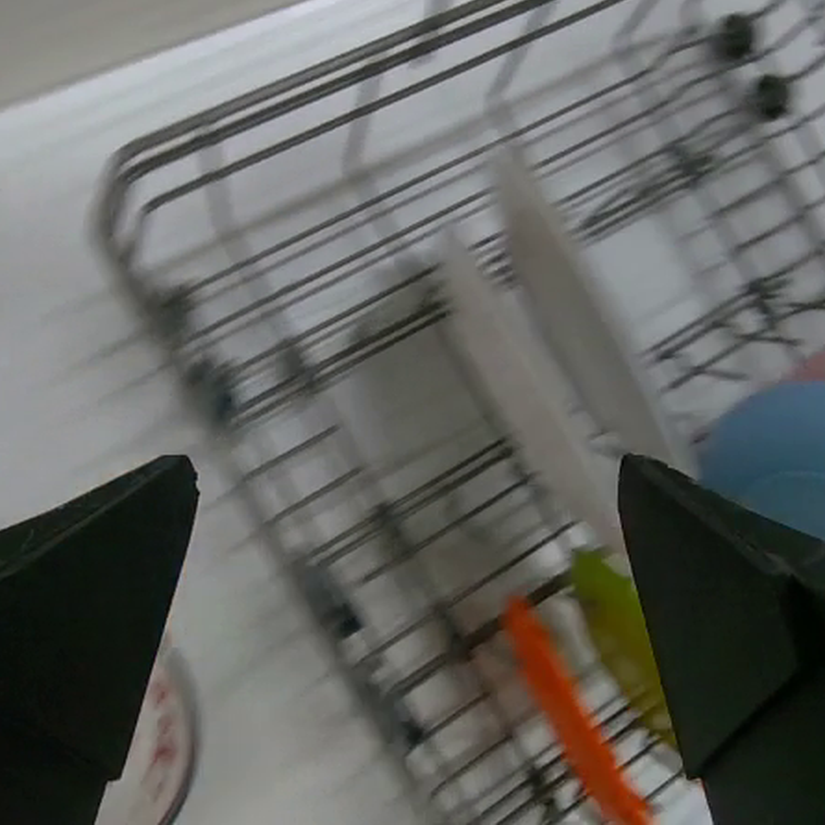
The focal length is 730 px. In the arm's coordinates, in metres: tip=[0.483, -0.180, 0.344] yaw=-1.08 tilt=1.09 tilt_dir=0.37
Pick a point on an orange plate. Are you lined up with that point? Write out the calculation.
Orange plate: at (591, 759)
Spot straight below the gripper: (306, 511)
Offset right in the image ≈ 0.122 m
Offset up in the image ≈ -0.115 m
Image right, in the arm's axes = (cos(yaw), sin(yaw)) = (cos(-1.08), sin(-1.08)) = (0.471, -0.882)
Image up, in the arm's axes = (-sin(yaw), cos(yaw)) = (0.882, 0.471)
Move = offset right × image right + offset up × image up = 0.122 × (0.471, -0.882) + (-0.115) × (0.882, 0.471) = (-0.044, -0.162) m
New position = tip + move = (0.483, -0.180) + (-0.044, -0.162) = (0.439, -0.342) m
Distance to move = √((-0.044)² + (-0.162)²) = 0.168 m
Lined up (within 0.02 m)? 0.168 ≥ 0.02, so no
